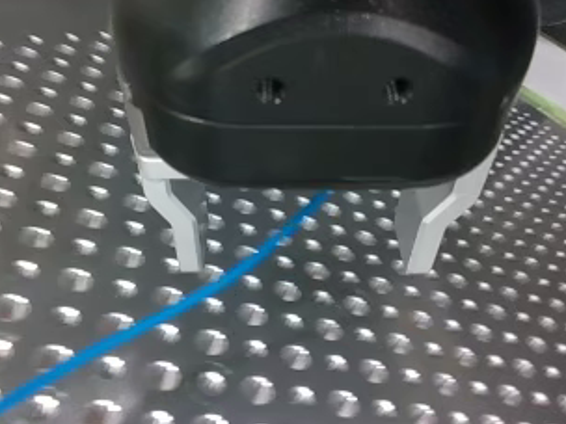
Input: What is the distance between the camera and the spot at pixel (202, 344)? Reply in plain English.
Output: Looks like 166 mm.
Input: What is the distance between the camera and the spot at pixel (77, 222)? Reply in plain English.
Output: Looks like 183 mm.
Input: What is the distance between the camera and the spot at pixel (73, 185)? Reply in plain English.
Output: Looks like 195 mm.
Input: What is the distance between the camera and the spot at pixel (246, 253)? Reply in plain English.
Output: Looks like 205 mm.
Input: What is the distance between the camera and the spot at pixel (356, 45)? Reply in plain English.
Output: Looks like 77 mm.
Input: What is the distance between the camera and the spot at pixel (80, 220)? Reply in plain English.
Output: Looks like 184 mm.
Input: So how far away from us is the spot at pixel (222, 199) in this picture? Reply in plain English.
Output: Estimated at 224 mm.
